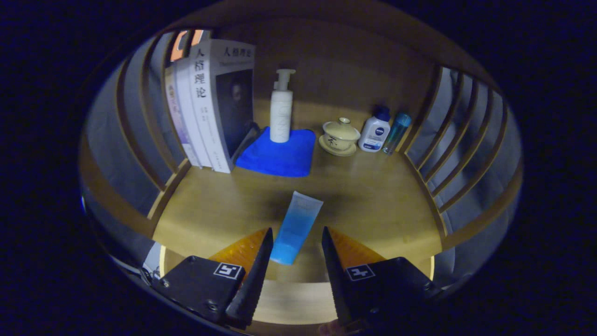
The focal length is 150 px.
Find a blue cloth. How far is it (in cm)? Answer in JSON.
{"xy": [270, 157], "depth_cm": 26.3}
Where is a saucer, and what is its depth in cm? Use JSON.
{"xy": [341, 153], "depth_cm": 30.6}
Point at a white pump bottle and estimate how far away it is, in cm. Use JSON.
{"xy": [281, 108], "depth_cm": 26.5}
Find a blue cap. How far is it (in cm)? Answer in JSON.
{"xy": [382, 113], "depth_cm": 27.1}
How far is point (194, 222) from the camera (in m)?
0.165
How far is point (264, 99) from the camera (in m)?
0.291
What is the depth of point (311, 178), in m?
0.260
